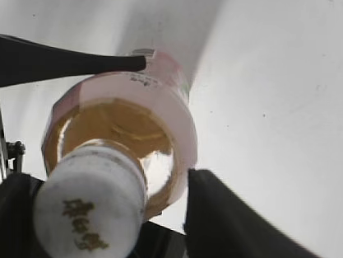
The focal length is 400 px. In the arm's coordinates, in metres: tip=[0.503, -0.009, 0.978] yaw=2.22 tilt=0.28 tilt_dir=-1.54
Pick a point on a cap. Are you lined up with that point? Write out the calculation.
Cap: at (90, 218)
Going straight down, the gripper lands at: (108, 201)
Offset right in the image: about 0.000 m
Offset up in the image: about 0.005 m, after correcting for the viewing angle (in raw pixels, the point is below the landing spot)
Image right, in the arm's axes = (cos(yaw), sin(yaw)) = (cos(2.22), sin(2.22)) = (-0.605, 0.797)
Image up, in the arm's axes = (-sin(yaw), cos(yaw)) = (-0.797, -0.605)
Move = offset right * image right + offset up * image up = 0.000 * (-0.605, 0.797) + 0.005 * (-0.797, -0.605) = (-0.004, -0.003) m
New position = tip + move = (0.503, -0.009) + (-0.004, -0.003) = (0.499, -0.012) m
Length of the move = sqrt((-0.004)^2 + (-0.003)^2) = 0.005 m
Lined up (within 0.02 m)? 0.005 < 0.02, so yes
